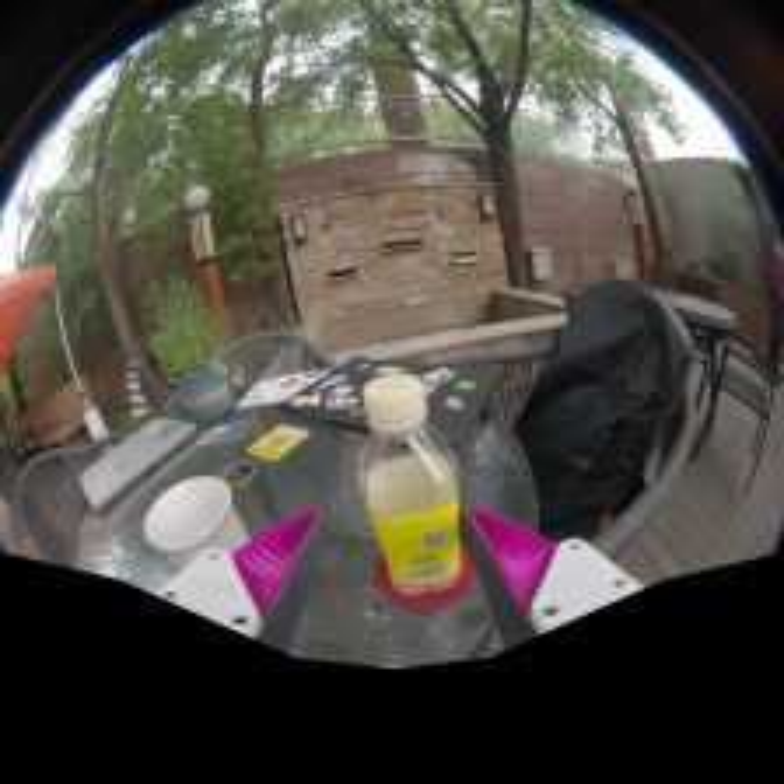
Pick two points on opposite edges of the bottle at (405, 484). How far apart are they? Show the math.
Real size ≈ 4.2 cm
Edge pixels: (362, 486), (456, 482)
Size in pixels = √((456 − 362)² + (486 − 482)²) = 94 px
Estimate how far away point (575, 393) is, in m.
0.369
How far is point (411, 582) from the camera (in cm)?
15.1
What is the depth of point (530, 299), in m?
2.645
